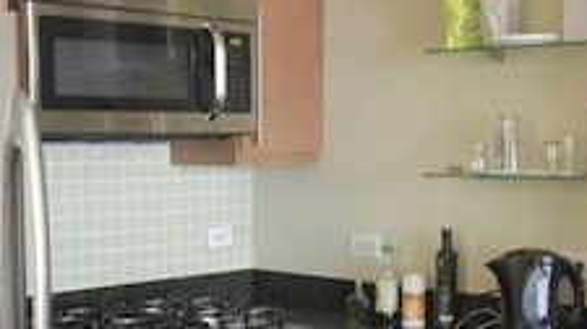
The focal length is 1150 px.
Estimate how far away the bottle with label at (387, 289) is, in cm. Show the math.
Edge pixels: (388, 242), (387, 325)
True span ≈ 24.2 cm
Apparent span = sqrt((388 - 387)^2 + (325 - 242)^2) = 83 px
Depth = focal length * true span / apparent span = 1150 * 24.2 / 83 = 335.3 cm
